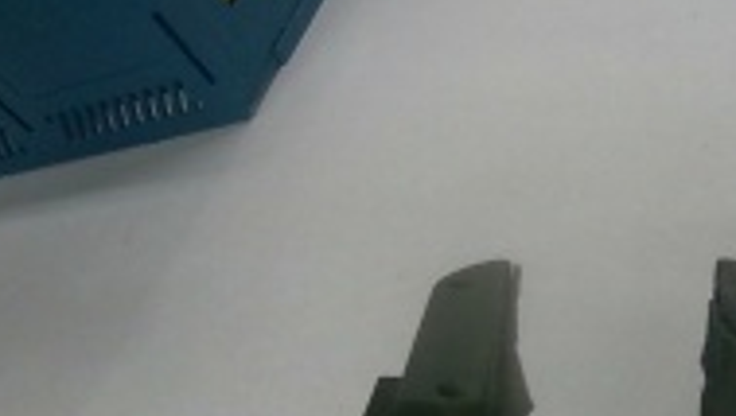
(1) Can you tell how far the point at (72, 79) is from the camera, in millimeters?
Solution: Roughly 283 mm.
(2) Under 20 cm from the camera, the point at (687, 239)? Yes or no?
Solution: yes
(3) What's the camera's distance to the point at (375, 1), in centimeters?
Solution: Looks like 28.2 cm.
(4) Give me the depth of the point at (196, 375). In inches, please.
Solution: Roughly 8.0 in.
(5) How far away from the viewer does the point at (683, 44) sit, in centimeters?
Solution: It's roughly 19.0 cm from the lens.
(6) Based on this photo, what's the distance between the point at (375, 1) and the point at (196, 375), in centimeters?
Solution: Just about 13.8 cm.
